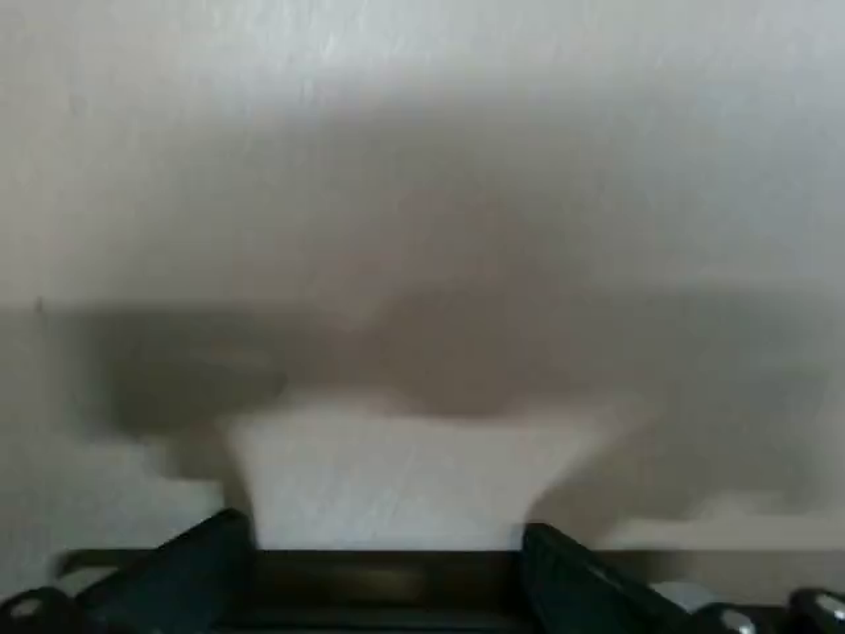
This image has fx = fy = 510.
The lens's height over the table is 10.9 centimetres.
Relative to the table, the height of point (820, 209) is 0.0 centimetres.
